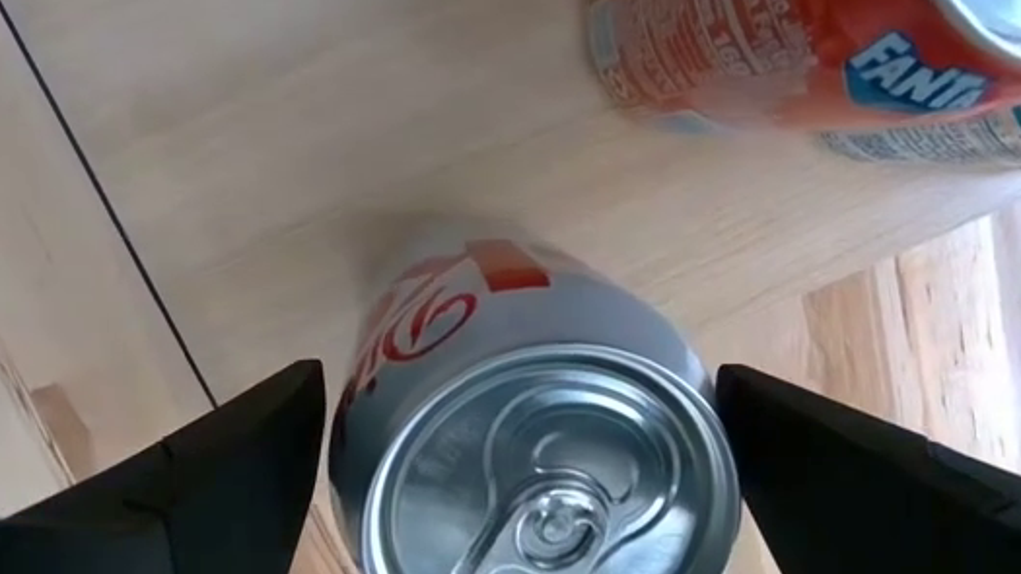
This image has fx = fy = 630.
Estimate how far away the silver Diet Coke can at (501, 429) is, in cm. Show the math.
True span ≈ 5.6 cm
Edges: (333, 429), (720, 429)
Span in pixels = 720 - 333 = 387 px
Distance = focal length * true span / span in pixels = 630 * 5.6 / 387 = 9.1 cm
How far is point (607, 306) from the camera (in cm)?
9.2
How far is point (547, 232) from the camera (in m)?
0.21
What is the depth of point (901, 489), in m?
0.07
